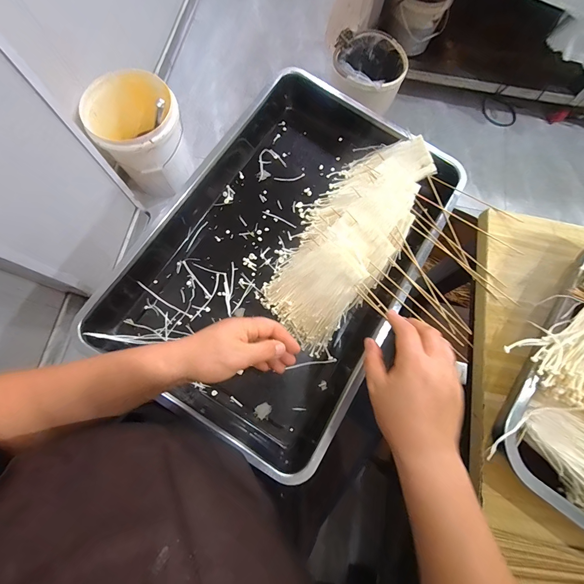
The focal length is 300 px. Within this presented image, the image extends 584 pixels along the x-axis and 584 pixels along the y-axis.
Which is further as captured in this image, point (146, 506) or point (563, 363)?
point (563, 363)

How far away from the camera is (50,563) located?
0.157m

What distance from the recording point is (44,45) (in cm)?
111.2

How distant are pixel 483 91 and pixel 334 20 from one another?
0.822 metres

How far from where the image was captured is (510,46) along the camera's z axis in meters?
1.648

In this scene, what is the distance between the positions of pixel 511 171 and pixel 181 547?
1.765 metres

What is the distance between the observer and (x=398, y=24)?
118.3 centimetres

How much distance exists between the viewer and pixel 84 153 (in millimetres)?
837

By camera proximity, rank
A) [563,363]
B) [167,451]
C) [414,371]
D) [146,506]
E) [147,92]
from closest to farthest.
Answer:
[146,506] → [167,451] → [414,371] → [563,363] → [147,92]

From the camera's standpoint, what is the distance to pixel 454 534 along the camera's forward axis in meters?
0.242

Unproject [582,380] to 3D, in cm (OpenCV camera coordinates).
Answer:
(31.4, 9.6, 32.5)

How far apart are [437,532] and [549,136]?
6.165ft

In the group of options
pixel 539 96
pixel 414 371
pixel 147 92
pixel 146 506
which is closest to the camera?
pixel 146 506

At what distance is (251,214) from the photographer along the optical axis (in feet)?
1.794

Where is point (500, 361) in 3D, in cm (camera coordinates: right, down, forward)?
(29.4, 9.9, 42.3)

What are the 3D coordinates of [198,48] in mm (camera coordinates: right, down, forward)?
(-480, -1252, 1540)

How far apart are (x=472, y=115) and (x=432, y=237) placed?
1.365 meters

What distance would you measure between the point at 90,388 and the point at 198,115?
1517mm

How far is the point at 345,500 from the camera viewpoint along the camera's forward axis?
38.55 inches

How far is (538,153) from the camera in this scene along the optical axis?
142.9 cm

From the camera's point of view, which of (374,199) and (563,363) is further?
(374,199)

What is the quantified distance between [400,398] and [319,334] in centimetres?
19.8

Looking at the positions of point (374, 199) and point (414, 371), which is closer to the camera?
point (414, 371)
